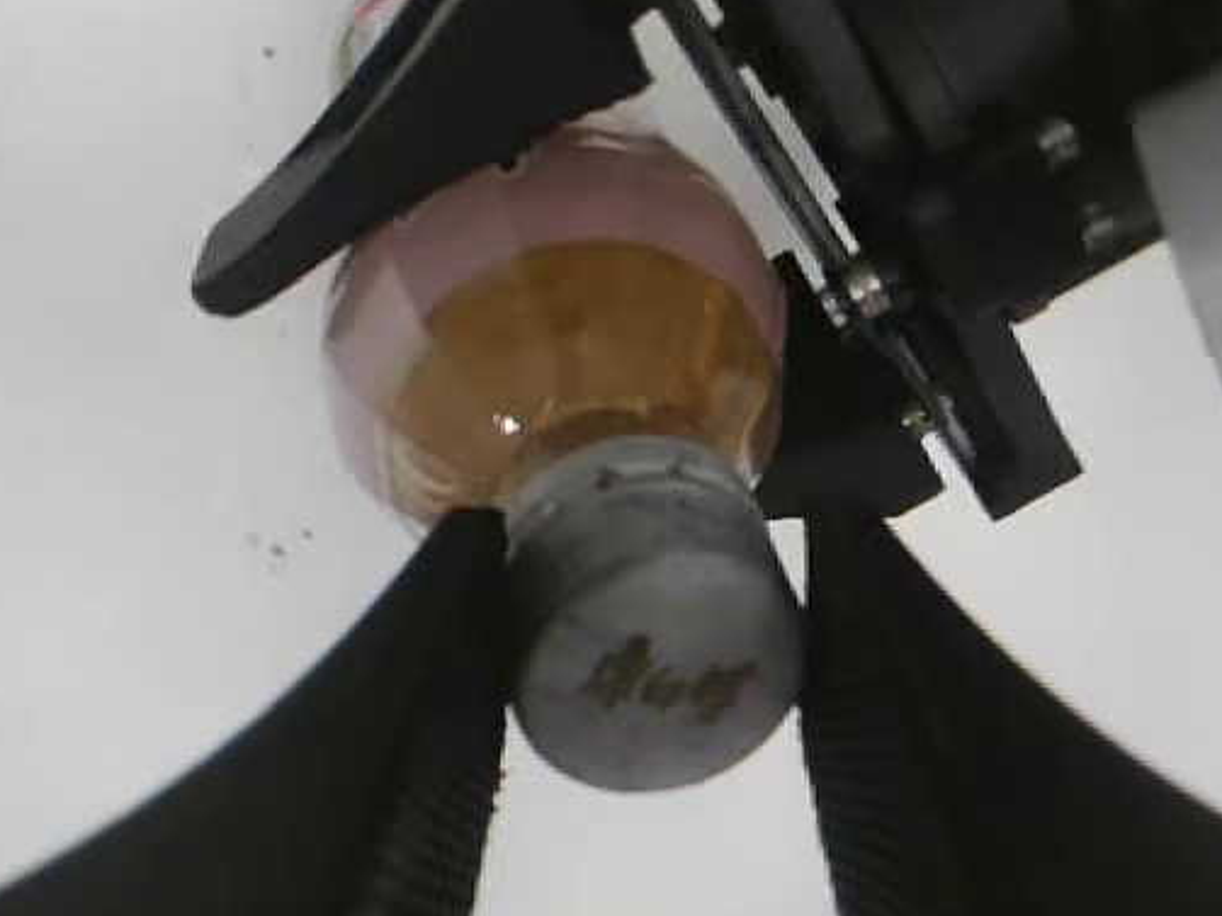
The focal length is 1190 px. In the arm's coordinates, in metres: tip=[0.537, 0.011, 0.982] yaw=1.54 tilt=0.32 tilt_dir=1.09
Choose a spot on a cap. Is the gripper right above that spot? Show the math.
Cap: at (654, 645)
Where the gripper would land: (659, 601)
Offset right in the picture ≈ -0.004 m
Offset up in the picture ≈ 0.006 m, after correcting for the viewing angle (in raw pixels, the point is below the landing spot)
Picture right, in the arm's axes = (cos(yaw), sin(yaw)) = (cos(1.54), sin(1.54)) = (0.031, 1.000)
Picture up, in the arm's axes = (-sin(yaw), cos(yaw)) = (-1.000, 0.031)
Move = offset right × picture right + offset up × picture up = -0.004 × (0.031, 1.000) + 0.006 × (-1.000, 0.031) = (-0.006, -0.004) m
Target = tip + move = (0.537, 0.011) + (-0.006, -0.004) = (0.531, 0.007) m
Length of the move = √((-0.006)² + (-0.004)²) = 0.007 m
Lined up (within 0.02 m)? 0.007 < 0.02, so yes
